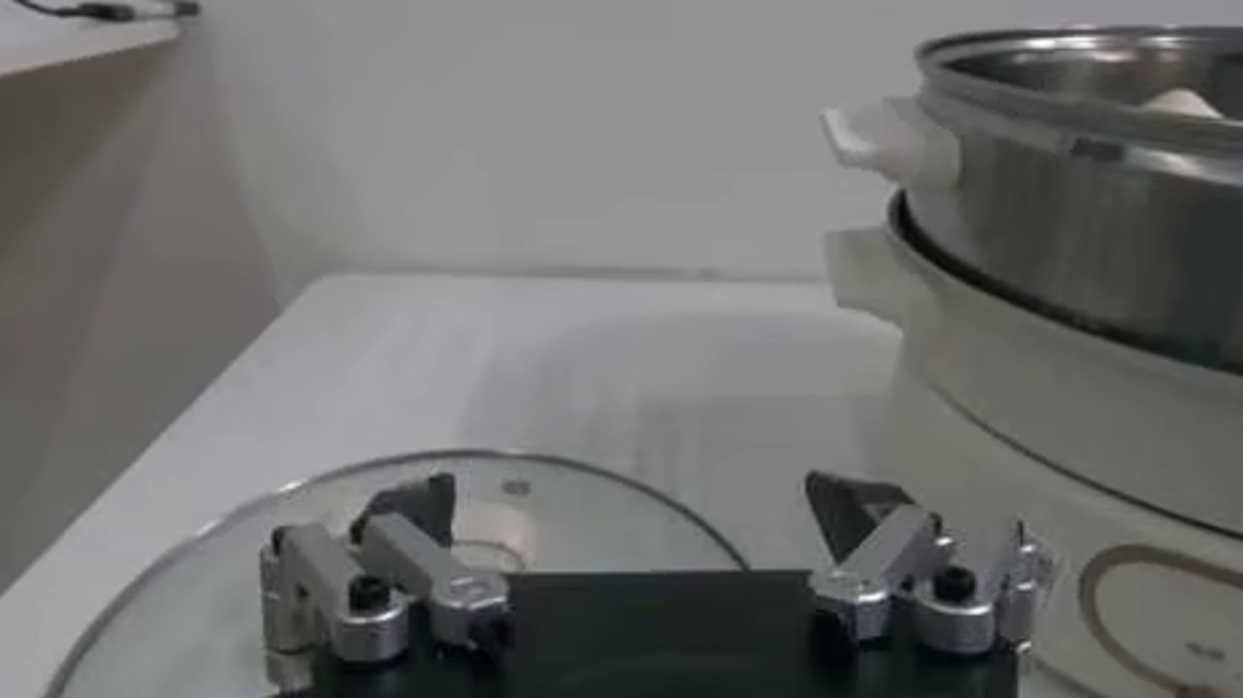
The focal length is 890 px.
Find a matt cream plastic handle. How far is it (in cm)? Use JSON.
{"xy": [887, 138], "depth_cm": 34.1}
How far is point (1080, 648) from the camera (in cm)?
30.9
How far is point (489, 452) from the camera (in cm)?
47.7
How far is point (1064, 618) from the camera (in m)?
0.311
